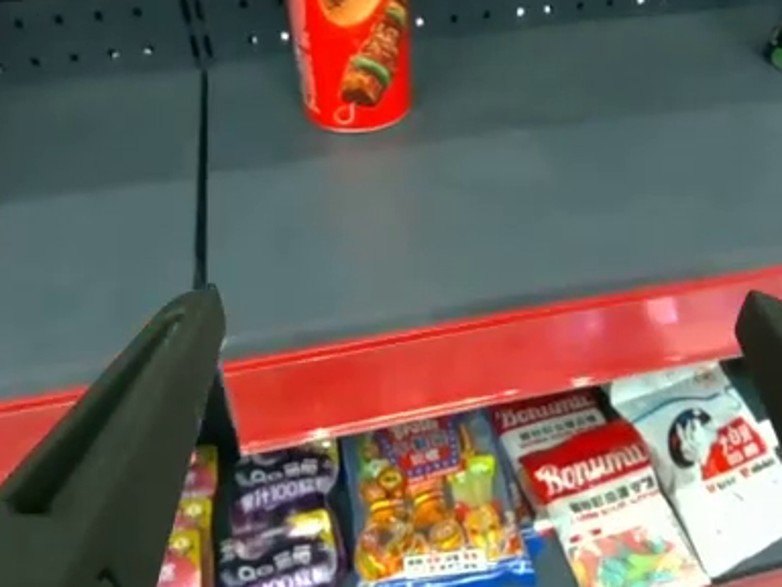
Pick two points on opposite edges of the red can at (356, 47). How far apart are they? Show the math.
True size ≈ 6.3 cm
Edge pixels: (294, 47), (408, 47)
Size in the image = 408 − 294 = 114 px
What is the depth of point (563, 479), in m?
0.64
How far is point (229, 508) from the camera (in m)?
0.66
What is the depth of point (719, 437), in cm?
66.8
